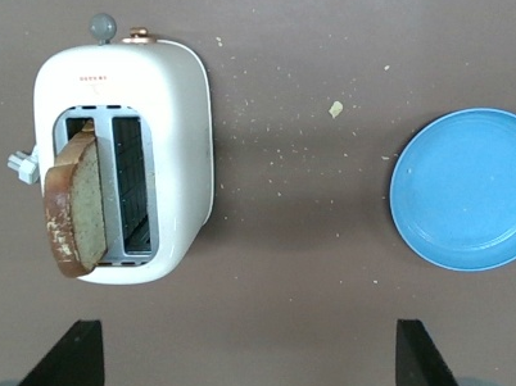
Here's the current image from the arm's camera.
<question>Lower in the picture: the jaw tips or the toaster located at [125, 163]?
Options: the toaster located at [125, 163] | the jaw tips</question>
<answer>the jaw tips</answer>
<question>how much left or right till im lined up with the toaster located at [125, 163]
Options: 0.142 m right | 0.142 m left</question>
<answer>0.142 m left</answer>
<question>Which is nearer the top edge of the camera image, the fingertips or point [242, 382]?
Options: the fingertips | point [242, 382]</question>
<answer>the fingertips</answer>
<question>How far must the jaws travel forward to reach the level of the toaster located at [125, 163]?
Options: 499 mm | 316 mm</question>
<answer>316 mm</answer>
